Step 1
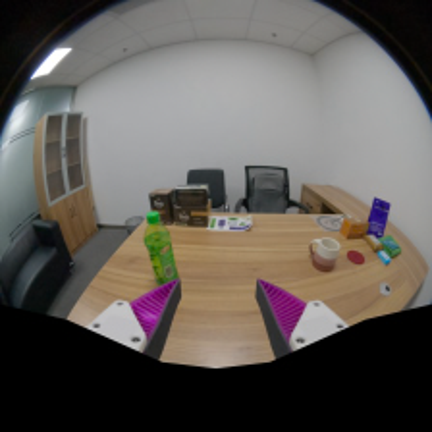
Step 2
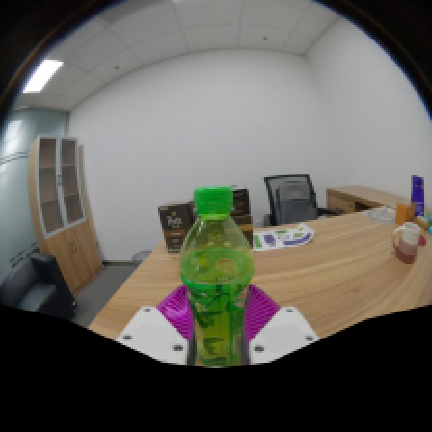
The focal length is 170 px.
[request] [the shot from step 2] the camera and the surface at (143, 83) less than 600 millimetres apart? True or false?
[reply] False.
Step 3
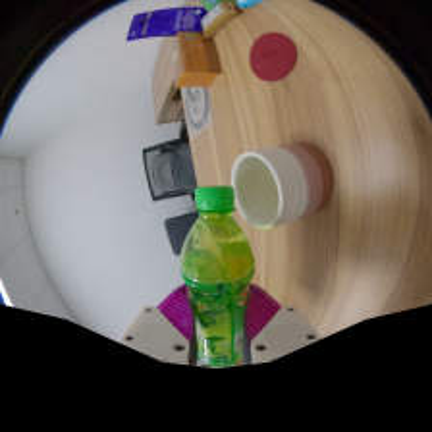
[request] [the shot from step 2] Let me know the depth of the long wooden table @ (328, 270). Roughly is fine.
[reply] 279 millimetres.
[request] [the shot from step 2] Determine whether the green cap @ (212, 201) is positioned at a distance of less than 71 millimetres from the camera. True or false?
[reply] False.
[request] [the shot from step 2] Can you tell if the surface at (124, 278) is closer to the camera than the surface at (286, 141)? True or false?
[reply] False.
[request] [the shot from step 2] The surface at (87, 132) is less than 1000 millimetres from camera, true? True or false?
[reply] False.
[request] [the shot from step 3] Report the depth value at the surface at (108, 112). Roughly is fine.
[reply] 1111 millimetres.
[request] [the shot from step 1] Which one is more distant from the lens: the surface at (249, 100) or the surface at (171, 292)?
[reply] The surface at (249, 100).
